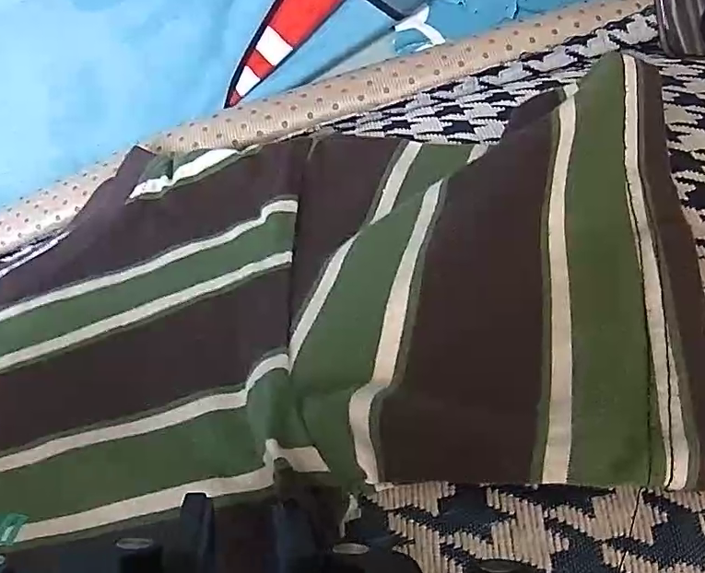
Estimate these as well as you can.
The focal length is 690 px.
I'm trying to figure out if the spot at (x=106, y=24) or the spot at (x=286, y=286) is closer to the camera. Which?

The spot at (x=286, y=286) is in front.

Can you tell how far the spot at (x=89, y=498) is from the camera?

About 186 millimetres.

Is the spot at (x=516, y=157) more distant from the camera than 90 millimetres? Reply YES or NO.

YES.

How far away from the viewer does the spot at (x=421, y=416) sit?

Estimated at 164 millimetres.

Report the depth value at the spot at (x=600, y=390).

About 161 millimetres.

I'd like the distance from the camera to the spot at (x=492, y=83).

The depth is 315 millimetres.

